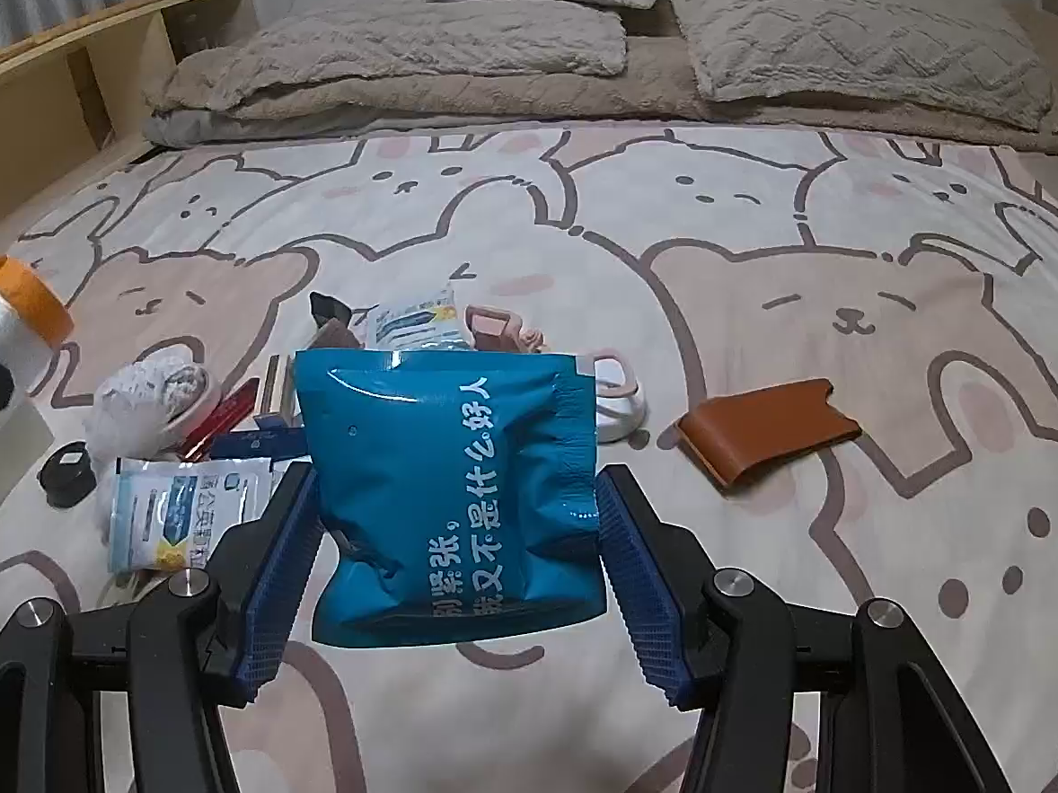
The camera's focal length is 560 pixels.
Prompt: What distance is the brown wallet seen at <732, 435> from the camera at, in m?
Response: 0.251

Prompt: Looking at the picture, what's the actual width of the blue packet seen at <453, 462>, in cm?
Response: 5.6

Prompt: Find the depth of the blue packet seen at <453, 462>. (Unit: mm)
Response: 104

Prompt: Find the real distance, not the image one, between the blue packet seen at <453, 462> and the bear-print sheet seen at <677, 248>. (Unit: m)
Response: 0.374

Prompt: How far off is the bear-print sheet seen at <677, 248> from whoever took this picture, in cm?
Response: 42.0

